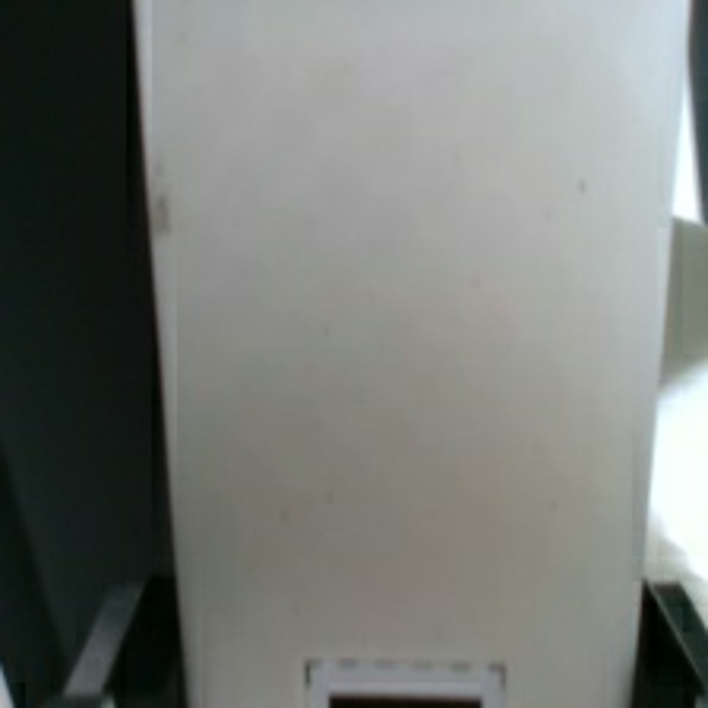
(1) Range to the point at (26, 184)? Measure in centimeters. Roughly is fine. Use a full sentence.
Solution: Looking through the camera, the point at (26, 184) is about 24 cm away.
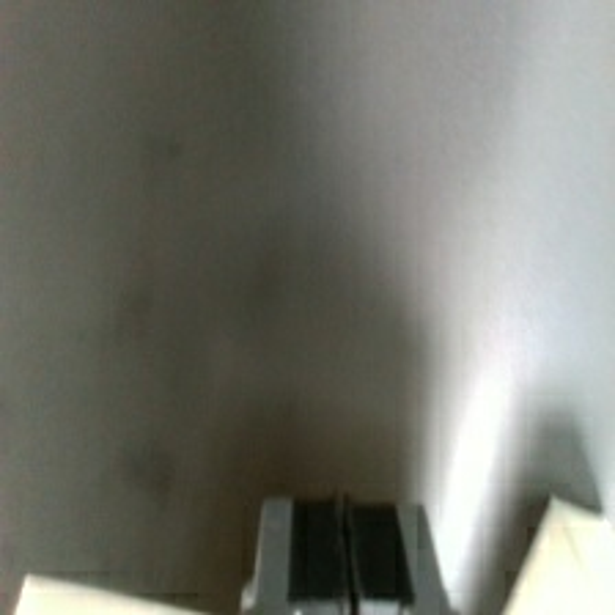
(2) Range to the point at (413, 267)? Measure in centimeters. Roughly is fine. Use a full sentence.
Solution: Looking through the camera, the point at (413, 267) is about 11 cm away.
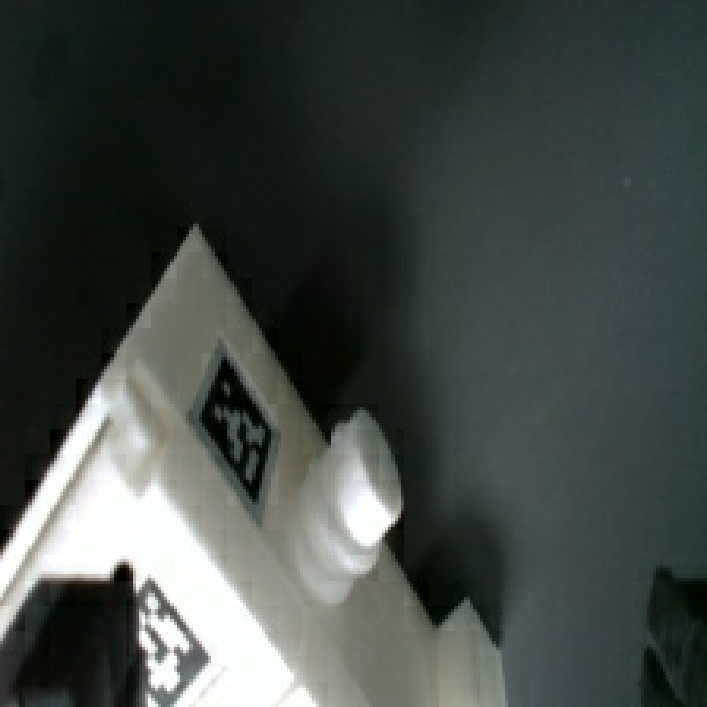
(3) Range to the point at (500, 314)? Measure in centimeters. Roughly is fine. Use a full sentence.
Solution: Looking through the camera, the point at (500, 314) is about 16 cm away.
